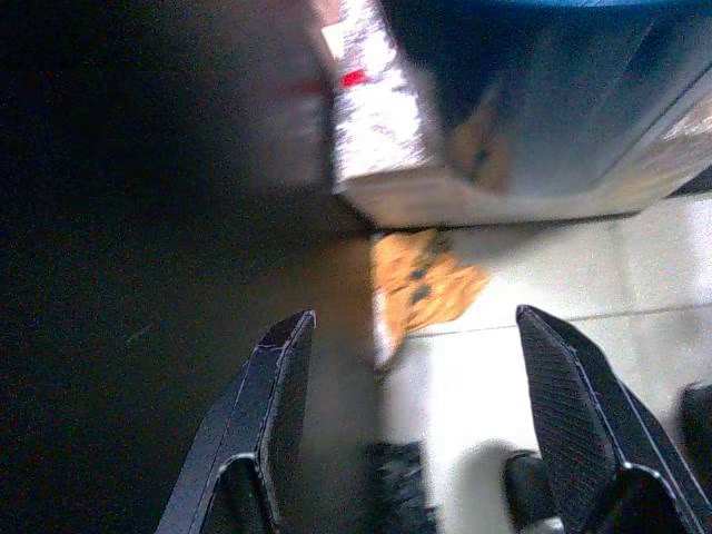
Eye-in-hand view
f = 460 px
Of the point at x=595, y=454 and the orange cloth, which is a longer way from the camera? Write "absent" for anything that's not in the picture.
the orange cloth
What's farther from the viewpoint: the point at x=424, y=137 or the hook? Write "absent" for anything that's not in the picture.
absent
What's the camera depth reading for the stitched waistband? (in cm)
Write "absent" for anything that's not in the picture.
absent
